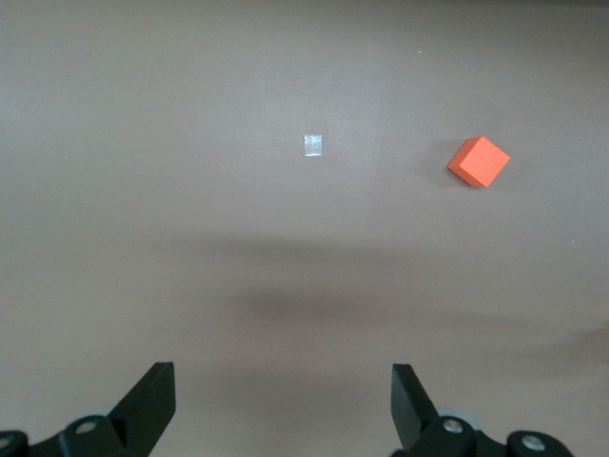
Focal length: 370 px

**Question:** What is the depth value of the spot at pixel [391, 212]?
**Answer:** 54.2 centimeters

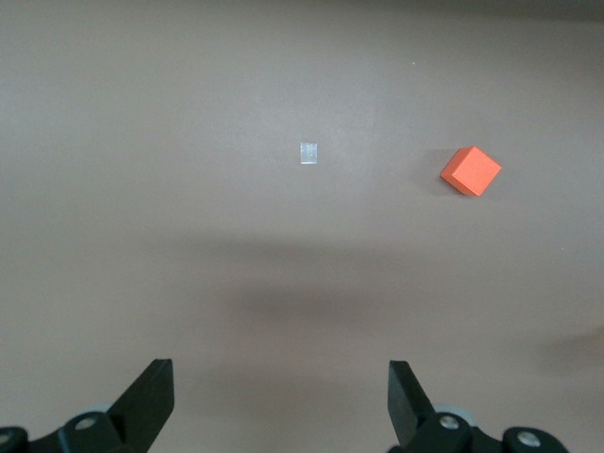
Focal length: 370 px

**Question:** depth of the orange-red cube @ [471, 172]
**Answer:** 49.3 centimeters

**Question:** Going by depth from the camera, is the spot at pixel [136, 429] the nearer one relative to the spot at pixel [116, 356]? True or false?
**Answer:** true

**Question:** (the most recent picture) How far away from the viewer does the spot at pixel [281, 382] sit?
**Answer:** 59.0 centimeters

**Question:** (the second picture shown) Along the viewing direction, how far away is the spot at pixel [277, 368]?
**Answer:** 58.6 centimeters

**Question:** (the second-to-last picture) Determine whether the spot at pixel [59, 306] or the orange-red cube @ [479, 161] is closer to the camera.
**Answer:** the orange-red cube @ [479, 161]

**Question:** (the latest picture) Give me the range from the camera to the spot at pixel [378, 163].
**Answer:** 53.5 centimeters

